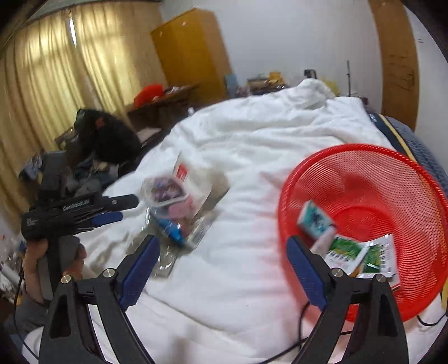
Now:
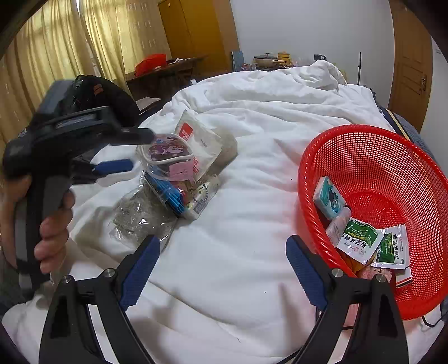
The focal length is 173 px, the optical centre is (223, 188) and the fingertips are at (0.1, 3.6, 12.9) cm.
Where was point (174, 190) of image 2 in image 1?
[174, 226]
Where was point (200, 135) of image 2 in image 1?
[194, 176]
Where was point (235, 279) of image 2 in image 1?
[225, 295]
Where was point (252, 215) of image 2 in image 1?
[242, 242]
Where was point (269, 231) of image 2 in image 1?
[255, 255]
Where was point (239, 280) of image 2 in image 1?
[229, 295]
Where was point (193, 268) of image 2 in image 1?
[191, 287]
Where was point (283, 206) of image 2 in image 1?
[268, 233]
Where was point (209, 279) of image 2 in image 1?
[203, 295]
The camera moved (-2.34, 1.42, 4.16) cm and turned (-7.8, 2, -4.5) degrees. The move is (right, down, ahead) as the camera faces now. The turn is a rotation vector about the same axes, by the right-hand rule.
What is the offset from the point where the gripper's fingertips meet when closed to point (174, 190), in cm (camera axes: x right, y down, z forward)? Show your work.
Match in image 1: (174, 226)
Lens distortion: small
Corrected for the turn = (174, 226) rotated by (7.8, -2, 4.5) degrees = (166, 198)
Disparity in x = 166 - 174 = -8 px, too small to triangulate
Depth by eye ≈ 21.3 cm
Right of the camera ≈ -6.2 cm
Down from the camera ≈ 0.3 cm
From the fingertips = (right, down, depth) - fingertips = (-6.2, 0.3, 21.3) - (0.1, 3.6, 12.9) = (-6.3, -3.3, 8.4) cm
If I closed now, would that point be between the fingertips? no
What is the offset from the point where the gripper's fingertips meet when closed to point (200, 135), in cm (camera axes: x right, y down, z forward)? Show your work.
Match in image 1: (194, 176)
Lens distortion: too large to triangulate
Depth by eye ≈ 26.0 cm
Right of the camera ≈ -3.6 cm
Down from the camera ≈ -8.2 cm
From the fingertips = (right, down, depth) - fingertips = (-3.6, -8.2, 26.0) - (0.1, 3.6, 12.9) = (-3.7, -11.8, 13.1) cm
If I closed now, would that point be between the fingertips? no
